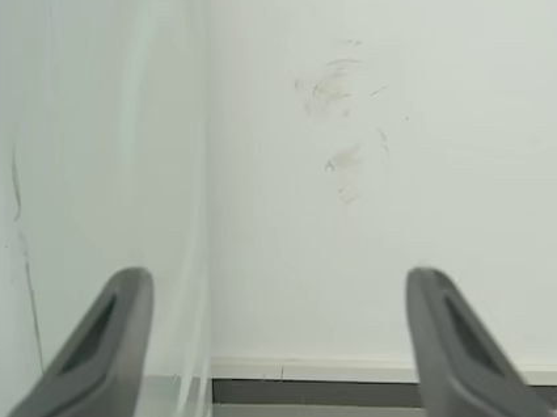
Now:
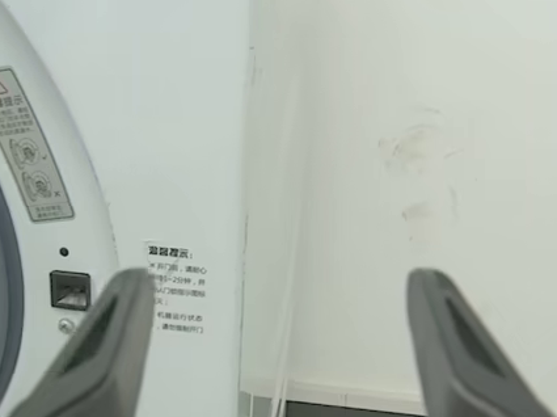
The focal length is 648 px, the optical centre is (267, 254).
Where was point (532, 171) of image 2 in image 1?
[469, 103]
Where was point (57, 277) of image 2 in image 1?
out of view
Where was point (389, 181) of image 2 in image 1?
[311, 125]
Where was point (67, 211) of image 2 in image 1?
out of view
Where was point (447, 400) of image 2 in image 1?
on the gripper
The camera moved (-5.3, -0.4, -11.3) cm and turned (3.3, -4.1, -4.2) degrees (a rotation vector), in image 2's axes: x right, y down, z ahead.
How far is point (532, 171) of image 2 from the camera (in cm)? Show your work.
In image 1: (469, 103)
Lens distortion: small
Without the rotation = (469, 103) rotated by (-3.3, 4.1, 4.2) degrees = (528, 156)
Shift in y = 156 - 171 = -15 px
Pixels from centre = 156 - 254 = -98 px
Depth = (focal length · move down - pixels from centre · move ahead) / shift = (648 · (-0.4) - (-98) · (-11.3)) / (-15) = (-259.2 - 1107.4) / (-15) = -1366.6 / (-15) = 91.1 cm
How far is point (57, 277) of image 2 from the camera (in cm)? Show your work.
In image 1: out of view, so can't triangulate
Depth ≈ 36.3 cm
